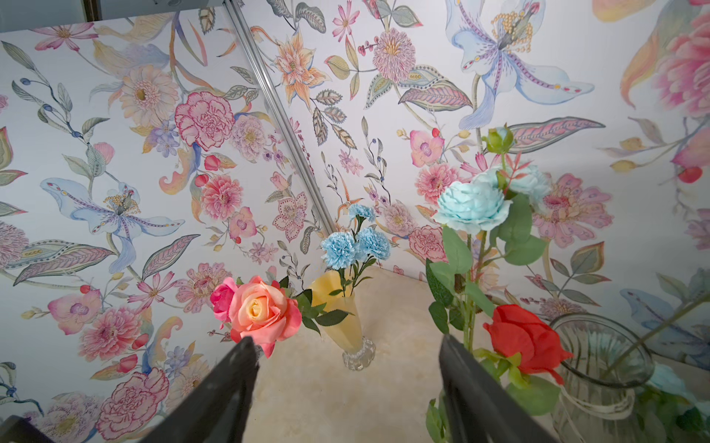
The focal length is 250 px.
Compare the depth of the spot at pixel column 164, row 239 and the spot at pixel column 544, row 330. Which is farther? the spot at pixel column 164, row 239
Of the two, the spot at pixel column 574, row 419 and the spot at pixel column 145, row 379, which one is farther back? the spot at pixel column 145, row 379
Which is further into the scene, the spot at pixel column 325, row 358 or the spot at pixel column 421, row 157? the spot at pixel column 325, row 358
What's the z-distance of the spot at pixel column 346, row 419 from the camera, in cm? 57.1 centimeters
